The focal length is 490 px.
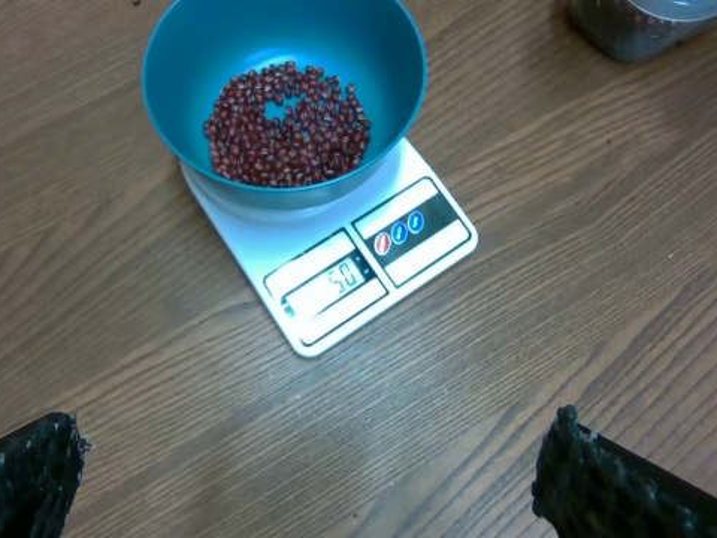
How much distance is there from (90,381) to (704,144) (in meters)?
0.492

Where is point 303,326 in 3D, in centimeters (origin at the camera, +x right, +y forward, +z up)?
(-3.6, 31.8, -3.8)

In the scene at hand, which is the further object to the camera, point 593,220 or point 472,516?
point 593,220

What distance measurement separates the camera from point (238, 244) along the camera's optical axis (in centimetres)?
32.6

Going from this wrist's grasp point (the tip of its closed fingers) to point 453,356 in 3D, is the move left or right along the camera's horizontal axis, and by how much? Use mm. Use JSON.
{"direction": "right", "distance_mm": 73}

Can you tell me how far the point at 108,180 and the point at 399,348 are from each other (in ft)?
0.835

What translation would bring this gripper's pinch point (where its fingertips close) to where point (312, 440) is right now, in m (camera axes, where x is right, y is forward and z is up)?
(-0.021, 0.217, -0.077)

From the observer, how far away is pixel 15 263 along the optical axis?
334mm

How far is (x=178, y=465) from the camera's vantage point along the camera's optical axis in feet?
0.986

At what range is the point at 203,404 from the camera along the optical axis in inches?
12.34

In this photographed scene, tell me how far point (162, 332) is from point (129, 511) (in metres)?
0.114

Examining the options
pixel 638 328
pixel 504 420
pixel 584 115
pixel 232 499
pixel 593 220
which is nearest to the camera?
pixel 232 499

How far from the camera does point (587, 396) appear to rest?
0.334 metres

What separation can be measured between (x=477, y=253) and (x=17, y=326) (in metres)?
0.332

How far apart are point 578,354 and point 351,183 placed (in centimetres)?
19.7

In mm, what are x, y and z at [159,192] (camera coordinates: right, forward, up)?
(-153, 359, 59)

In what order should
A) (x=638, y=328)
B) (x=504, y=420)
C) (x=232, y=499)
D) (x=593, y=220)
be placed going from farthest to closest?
(x=593, y=220) > (x=638, y=328) > (x=504, y=420) > (x=232, y=499)

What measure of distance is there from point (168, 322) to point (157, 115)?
0.459 feet

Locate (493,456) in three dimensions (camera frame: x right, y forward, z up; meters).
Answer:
(0.086, 0.318, -0.120)

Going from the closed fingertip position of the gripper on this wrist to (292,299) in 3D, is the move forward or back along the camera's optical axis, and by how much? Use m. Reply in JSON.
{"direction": "forward", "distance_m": 0.226}

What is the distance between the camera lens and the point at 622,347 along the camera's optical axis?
13.64 inches

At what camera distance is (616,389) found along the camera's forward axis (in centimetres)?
33.7

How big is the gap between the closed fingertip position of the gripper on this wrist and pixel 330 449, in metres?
0.232

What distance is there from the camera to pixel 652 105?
412mm

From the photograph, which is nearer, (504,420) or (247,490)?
(247,490)

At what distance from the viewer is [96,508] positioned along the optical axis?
28.9 cm

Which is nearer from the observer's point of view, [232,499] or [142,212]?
[232,499]
